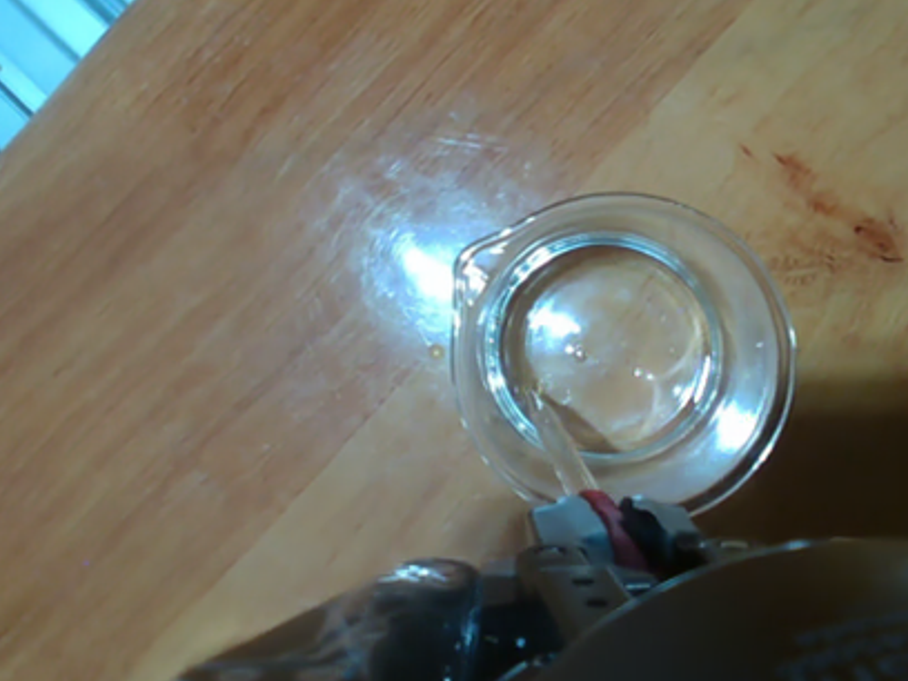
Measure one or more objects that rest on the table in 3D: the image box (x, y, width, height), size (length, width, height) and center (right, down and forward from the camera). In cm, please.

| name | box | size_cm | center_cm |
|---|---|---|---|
| clear glass beaker | [452, 194, 342, 318] | [10.7, 9.6, 2.0] | [5.3, 0.3, 33.0] |

